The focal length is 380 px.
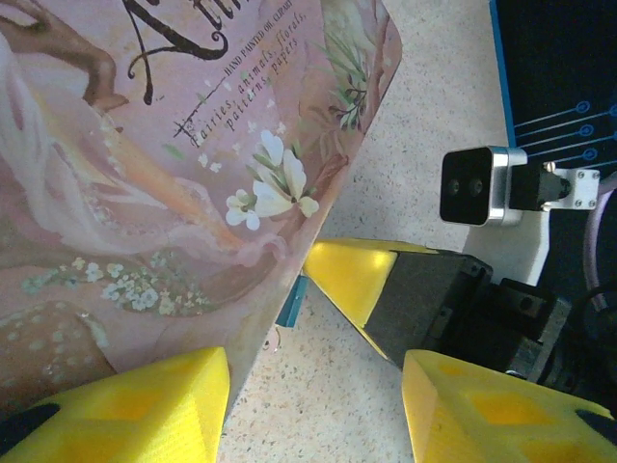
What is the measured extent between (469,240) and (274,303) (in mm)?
137

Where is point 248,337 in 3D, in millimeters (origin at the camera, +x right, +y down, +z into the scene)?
(-18, 31, 111)

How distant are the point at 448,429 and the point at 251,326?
0.063m

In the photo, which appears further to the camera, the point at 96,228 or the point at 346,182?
the point at 346,182

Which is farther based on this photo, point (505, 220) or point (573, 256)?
point (573, 256)

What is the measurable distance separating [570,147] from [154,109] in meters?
0.667

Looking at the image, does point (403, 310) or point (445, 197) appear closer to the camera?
point (403, 310)

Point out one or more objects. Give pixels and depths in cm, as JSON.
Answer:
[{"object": "tin", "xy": [145, 193], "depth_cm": 9.3}]

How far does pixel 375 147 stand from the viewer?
0.319 meters

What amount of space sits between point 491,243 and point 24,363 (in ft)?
0.650

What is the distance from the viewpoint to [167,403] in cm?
6.4

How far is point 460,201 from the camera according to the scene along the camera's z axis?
0.207 meters

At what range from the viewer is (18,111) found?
0.077 meters

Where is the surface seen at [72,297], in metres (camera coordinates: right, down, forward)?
(-0.051, 0.014, 0.081)

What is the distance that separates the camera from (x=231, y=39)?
0.380ft

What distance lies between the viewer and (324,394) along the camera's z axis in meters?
0.244

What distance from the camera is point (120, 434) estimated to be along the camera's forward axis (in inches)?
2.22

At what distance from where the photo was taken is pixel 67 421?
2.33 inches
